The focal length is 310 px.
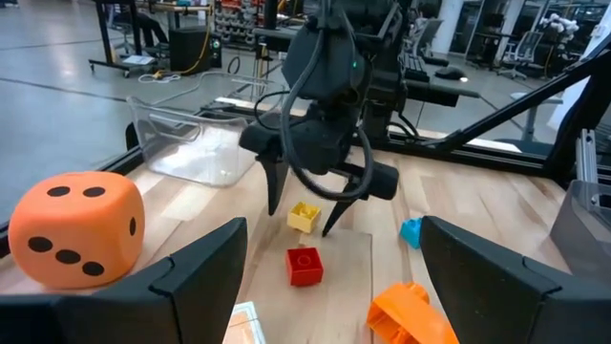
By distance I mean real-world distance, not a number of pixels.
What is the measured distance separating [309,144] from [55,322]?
0.829 ft

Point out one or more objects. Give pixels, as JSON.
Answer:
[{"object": "clear plastic container", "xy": [196, 139]}]

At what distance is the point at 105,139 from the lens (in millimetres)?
2293

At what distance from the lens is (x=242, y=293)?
292 mm

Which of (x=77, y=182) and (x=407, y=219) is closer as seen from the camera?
(x=77, y=182)

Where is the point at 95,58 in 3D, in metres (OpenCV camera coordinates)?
(-2.824, -1.543, 4.069)

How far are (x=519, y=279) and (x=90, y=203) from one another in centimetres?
30.1

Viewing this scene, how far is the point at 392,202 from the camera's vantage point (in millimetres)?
463

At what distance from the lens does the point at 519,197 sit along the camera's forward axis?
1.701ft

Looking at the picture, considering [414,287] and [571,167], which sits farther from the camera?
[571,167]

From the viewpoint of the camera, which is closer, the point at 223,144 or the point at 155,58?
the point at 223,144

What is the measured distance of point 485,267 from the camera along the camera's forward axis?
2.90 inches

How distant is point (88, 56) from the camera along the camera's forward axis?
13.641 feet

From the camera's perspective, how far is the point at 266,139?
1.144 feet

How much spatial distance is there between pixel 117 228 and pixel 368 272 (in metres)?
0.25

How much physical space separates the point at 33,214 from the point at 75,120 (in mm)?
2864

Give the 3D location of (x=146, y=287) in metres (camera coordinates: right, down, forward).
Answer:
(-0.032, 0.022, 0.060)

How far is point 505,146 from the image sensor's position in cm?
69.7
